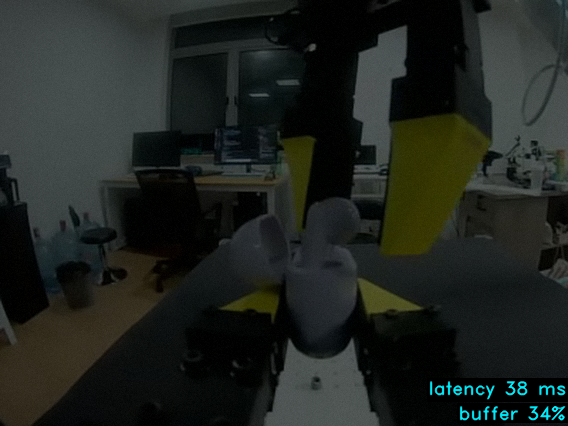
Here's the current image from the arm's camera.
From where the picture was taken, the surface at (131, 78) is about 259 centimetres away.
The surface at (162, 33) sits 277 centimetres from the camera.
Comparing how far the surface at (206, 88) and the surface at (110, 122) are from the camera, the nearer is the surface at (110, 122).
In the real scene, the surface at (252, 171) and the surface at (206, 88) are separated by 119 centimetres, point to point.
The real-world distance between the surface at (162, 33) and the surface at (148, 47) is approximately 24 centimetres.
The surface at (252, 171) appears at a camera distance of 257 centimetres.
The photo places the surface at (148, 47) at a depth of 275 centimetres.
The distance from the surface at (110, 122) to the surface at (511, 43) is 403 centimetres.
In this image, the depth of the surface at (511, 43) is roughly 195 centimetres.
